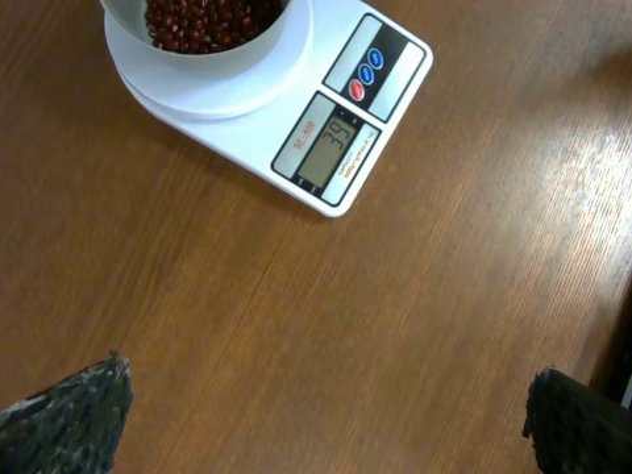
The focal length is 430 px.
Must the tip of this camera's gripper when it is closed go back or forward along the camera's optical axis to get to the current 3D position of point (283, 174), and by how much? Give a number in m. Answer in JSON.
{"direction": "forward", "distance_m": 0.205}

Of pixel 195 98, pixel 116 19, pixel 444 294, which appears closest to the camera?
pixel 116 19

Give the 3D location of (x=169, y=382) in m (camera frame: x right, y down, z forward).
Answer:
(-0.101, 0.101, 0.300)

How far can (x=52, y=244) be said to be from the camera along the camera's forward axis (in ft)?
1.031

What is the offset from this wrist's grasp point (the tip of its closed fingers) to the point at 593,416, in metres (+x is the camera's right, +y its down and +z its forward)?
(0.046, -0.001, -0.021)

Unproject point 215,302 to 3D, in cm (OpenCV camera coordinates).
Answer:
(-7.1, 4.6, 30.8)

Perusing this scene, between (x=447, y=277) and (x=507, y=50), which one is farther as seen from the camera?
(x=507, y=50)

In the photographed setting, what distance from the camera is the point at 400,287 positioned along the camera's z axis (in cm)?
31.0

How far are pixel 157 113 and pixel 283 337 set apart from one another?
0.592 ft

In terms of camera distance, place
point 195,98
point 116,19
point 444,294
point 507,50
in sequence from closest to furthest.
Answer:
point 116,19
point 195,98
point 444,294
point 507,50

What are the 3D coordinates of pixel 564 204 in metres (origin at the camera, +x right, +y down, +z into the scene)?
(0.192, -0.025, 0.320)

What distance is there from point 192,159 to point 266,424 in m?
0.198

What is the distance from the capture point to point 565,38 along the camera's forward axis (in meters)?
0.340

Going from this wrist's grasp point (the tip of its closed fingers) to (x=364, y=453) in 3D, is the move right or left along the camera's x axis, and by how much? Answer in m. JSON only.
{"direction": "right", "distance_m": 0.030}

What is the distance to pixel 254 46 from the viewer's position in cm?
25.6

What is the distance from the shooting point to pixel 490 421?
0.296m

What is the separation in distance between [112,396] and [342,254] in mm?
233

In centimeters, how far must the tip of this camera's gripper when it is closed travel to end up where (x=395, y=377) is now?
22.2

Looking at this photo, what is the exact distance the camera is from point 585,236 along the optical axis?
1.038 ft

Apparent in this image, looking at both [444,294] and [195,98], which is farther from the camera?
[444,294]

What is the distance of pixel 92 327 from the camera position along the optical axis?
0.306m

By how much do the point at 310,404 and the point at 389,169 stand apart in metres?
0.180

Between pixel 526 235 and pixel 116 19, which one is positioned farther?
pixel 526 235

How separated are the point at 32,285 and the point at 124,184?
95 millimetres

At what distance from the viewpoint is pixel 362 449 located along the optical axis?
293 millimetres

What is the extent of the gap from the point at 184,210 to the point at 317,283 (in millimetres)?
111

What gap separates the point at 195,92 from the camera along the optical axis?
0.287 meters
